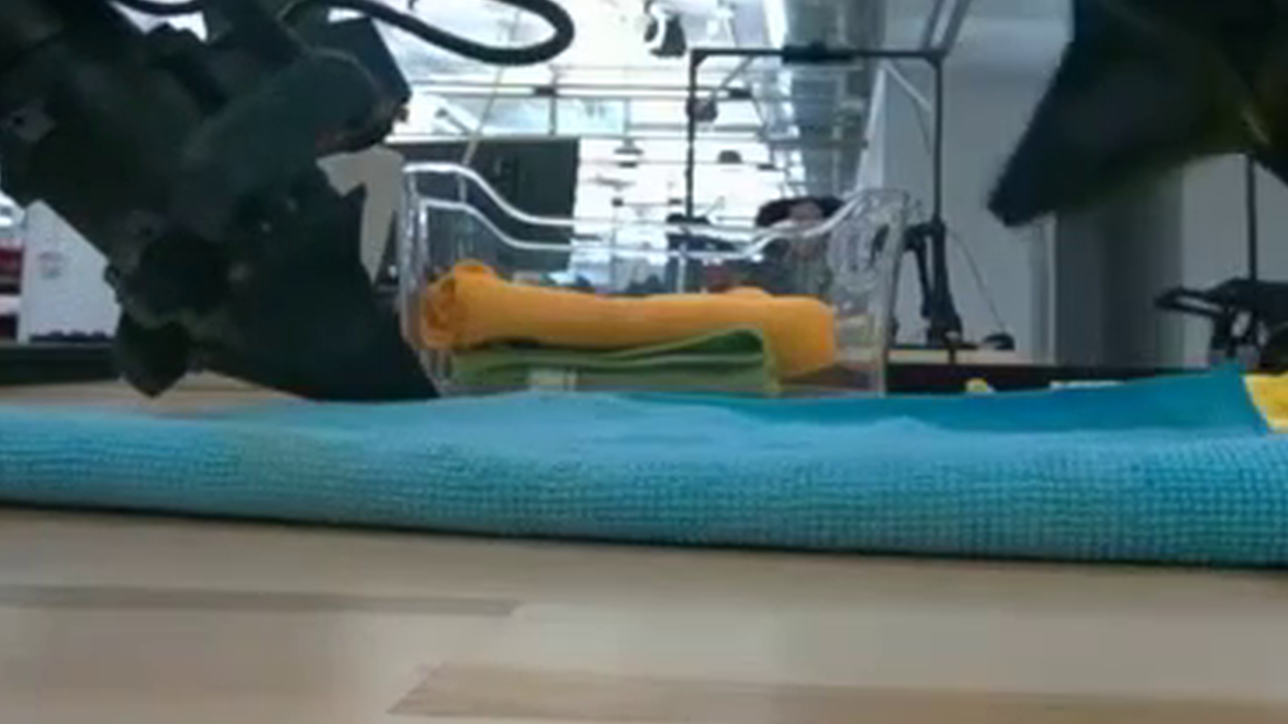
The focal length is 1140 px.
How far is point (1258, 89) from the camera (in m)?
0.38
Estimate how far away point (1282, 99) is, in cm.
36.4
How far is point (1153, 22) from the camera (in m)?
0.31
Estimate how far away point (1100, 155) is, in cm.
34.0
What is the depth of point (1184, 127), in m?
0.34
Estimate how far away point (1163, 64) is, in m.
0.32
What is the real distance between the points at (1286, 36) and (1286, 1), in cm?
2.3
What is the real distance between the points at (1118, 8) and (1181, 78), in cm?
2.7
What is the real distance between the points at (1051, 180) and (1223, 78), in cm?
6.2
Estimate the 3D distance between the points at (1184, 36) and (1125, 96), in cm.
2.4
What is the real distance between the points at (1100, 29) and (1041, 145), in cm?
3.9
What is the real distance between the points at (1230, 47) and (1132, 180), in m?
0.05
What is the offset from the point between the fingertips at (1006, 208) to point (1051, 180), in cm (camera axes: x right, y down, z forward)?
1.1, -0.8, -1.8
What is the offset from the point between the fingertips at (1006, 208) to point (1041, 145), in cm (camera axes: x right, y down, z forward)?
0.9, -1.9, -1.3
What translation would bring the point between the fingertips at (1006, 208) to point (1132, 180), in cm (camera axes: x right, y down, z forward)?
3.7, -0.9, -0.9
